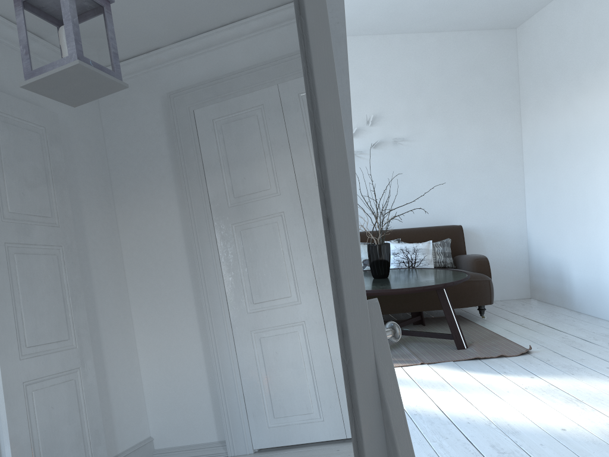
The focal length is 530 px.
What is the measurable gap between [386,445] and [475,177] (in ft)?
16.9

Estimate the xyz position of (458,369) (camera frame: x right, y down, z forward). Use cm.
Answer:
(96, 82, 329)

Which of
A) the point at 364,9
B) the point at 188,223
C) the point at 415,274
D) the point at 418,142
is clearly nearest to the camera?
the point at 188,223

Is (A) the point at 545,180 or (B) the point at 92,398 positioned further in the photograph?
(A) the point at 545,180

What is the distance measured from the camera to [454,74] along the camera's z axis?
17.8 feet

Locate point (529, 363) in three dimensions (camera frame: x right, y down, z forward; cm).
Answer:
(141, 79, 332)

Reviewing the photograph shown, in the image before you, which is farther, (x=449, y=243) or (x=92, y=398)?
(x=449, y=243)

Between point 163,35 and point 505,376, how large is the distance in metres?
3.06

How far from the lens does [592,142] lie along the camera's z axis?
14.3 feet

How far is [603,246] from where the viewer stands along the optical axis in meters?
4.31

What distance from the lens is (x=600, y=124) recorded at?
4.22 metres

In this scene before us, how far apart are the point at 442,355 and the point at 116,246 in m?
3.42

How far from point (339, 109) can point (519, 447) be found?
6.62ft

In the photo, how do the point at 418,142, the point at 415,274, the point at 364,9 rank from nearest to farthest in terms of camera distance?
the point at 415,274, the point at 364,9, the point at 418,142

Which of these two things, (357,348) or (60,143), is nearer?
(60,143)

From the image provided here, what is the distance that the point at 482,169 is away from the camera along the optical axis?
548 centimetres

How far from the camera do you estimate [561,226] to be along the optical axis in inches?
193

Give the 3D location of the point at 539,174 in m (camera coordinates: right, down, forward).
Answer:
(2.32, -0.63, 5.22)

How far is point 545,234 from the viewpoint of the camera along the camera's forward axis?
17.0ft

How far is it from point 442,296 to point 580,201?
5.76 ft

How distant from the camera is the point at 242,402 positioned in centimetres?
56

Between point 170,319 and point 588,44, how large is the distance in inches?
189

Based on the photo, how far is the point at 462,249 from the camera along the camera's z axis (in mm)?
5217
